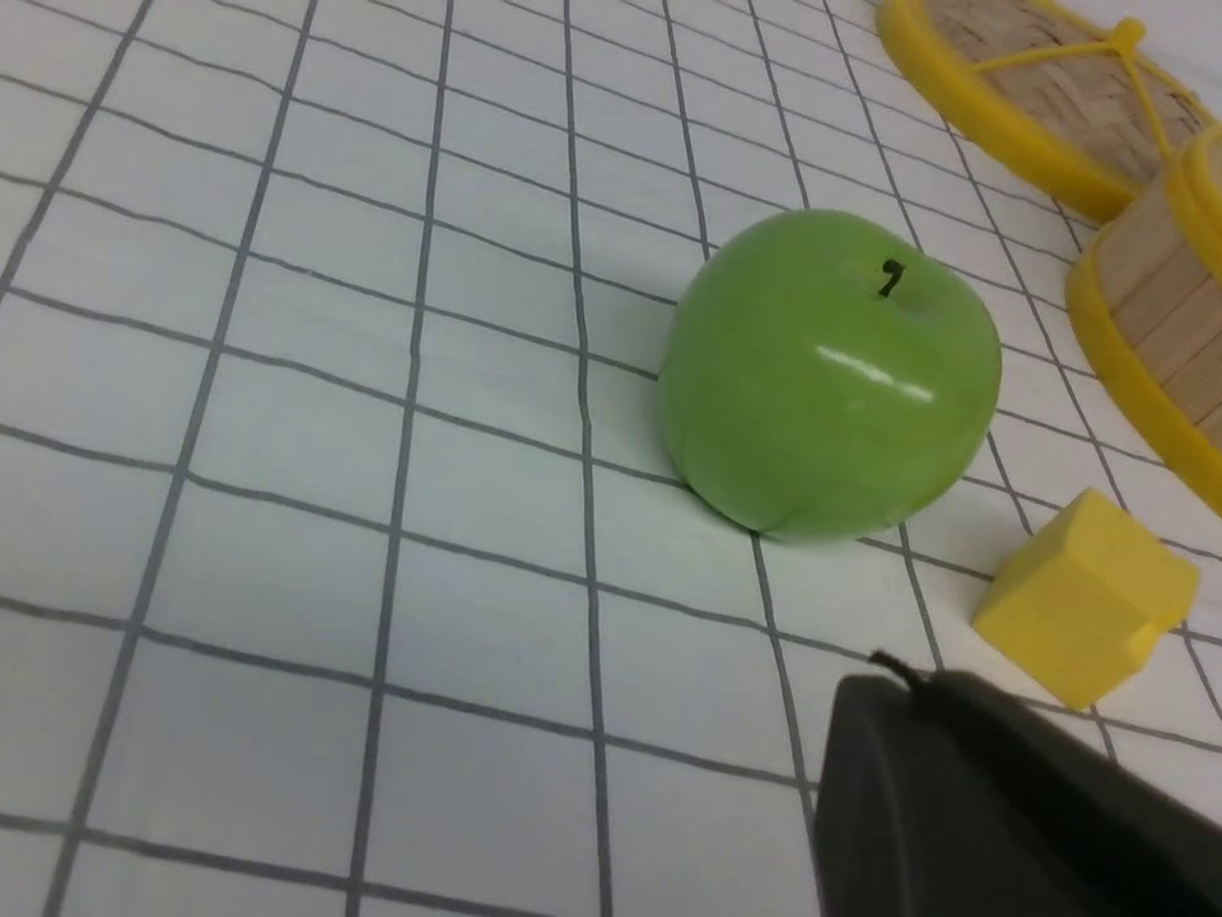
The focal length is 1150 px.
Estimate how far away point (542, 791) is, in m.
0.22
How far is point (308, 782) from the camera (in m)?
0.21
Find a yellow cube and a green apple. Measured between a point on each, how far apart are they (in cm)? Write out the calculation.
Yellow cube: pixel (1085, 611), depth ≈ 28.3 cm
Green apple: pixel (831, 377), depth ≈ 25.2 cm
Offset in the image plane ≈ 9.1 cm
Depth offset = 28.3 − 25.2 = 3.1 cm
Straight-line distance = √(offset in the image plane² + depth offset²) = √(9.1² + 3.1²) = 9.6 cm
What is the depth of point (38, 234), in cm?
27.0
